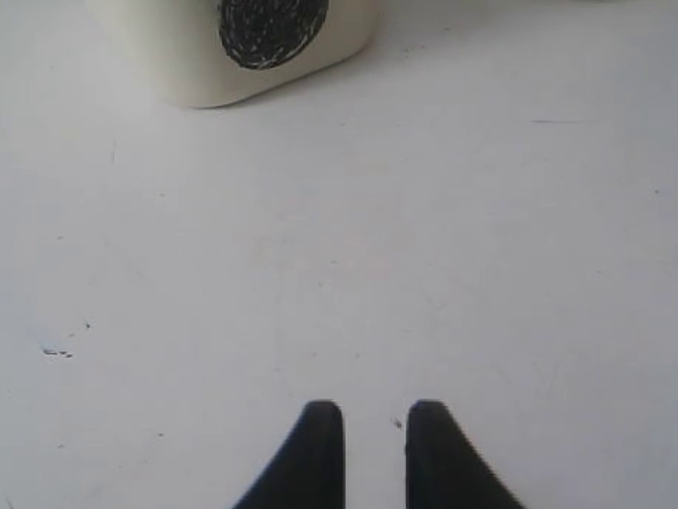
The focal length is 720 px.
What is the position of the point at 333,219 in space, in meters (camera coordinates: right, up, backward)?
(-0.003, 0.017, -0.347)

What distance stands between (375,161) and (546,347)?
0.147 metres

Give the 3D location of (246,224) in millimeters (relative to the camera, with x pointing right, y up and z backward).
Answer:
(-45, 15, -352)

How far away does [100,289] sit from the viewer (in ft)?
1.082

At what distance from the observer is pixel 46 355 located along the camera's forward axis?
0.304 m

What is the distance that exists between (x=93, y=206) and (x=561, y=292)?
23.5cm

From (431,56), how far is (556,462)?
11.35 inches

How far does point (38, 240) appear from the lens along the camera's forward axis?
36.2 cm

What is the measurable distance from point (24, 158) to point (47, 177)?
29 millimetres

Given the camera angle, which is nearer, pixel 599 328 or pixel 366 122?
pixel 599 328

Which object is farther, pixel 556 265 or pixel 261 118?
pixel 261 118

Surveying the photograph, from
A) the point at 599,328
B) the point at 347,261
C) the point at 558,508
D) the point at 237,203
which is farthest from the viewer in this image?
the point at 237,203

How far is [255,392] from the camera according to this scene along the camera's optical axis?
0.908 feet

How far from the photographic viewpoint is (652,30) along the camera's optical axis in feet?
1.463

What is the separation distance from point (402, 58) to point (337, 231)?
167mm

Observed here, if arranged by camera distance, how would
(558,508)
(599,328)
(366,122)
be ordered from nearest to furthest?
(558,508)
(599,328)
(366,122)

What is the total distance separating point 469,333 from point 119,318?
14.9 cm

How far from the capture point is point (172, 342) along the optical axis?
30.1 centimetres

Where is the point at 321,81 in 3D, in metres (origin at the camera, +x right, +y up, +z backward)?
(-0.011, 0.106, -0.447)

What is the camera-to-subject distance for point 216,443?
0.262 m

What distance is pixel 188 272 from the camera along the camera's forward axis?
33.1 cm

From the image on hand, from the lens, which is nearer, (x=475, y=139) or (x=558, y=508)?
(x=558, y=508)

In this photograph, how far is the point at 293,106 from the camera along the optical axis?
42.8 centimetres
